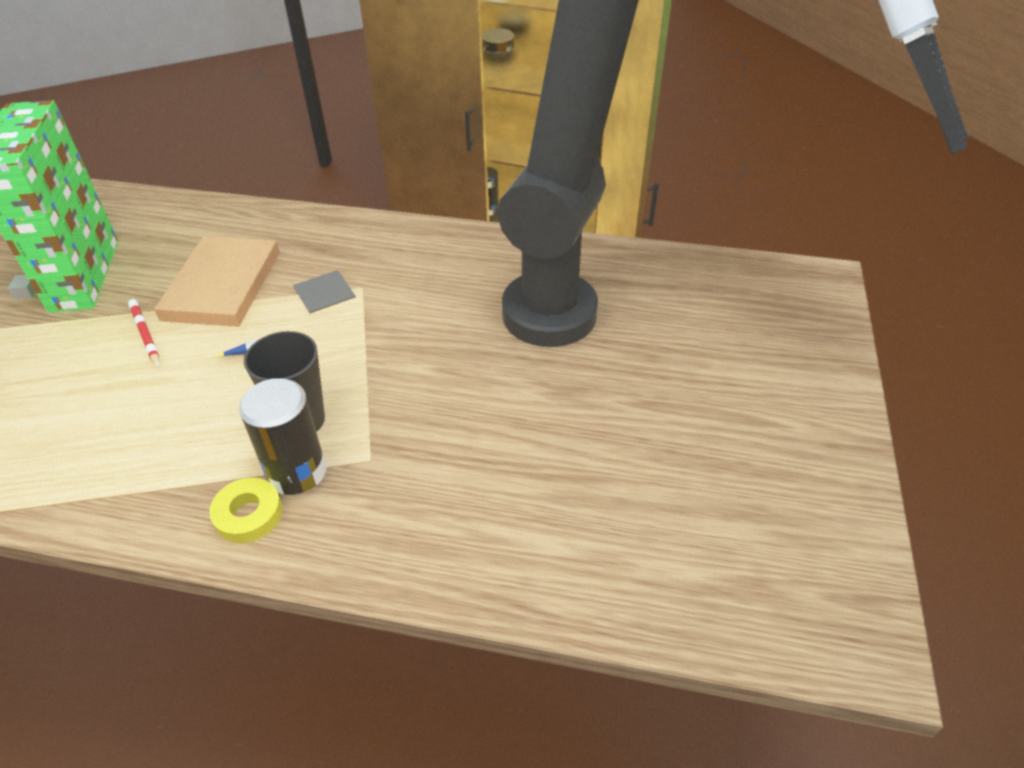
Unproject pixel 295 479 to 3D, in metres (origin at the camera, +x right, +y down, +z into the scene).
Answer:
(-0.230, 0.102, 0.812)

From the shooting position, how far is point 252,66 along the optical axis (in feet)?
10.981

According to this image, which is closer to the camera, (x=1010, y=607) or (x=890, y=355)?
(x=1010, y=607)

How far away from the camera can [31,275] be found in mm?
1012

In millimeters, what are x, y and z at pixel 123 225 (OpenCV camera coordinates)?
(-613, -250, 1204)

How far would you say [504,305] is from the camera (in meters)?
1.005

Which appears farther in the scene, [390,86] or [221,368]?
[390,86]

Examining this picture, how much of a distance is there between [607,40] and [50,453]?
760 millimetres

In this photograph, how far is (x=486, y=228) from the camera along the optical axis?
1185 millimetres

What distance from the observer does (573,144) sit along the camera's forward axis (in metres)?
0.808

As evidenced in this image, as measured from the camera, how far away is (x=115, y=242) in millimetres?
1161

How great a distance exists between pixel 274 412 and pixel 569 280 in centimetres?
39.9

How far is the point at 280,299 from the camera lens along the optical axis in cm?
106.9

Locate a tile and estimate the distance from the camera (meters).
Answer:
(324, 291), 1.074 meters

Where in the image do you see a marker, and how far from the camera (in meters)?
(144, 331), 1.008 meters

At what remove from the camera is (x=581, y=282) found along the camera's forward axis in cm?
103.4

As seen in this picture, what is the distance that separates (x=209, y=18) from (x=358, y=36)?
0.646 meters

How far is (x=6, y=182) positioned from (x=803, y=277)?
1042mm
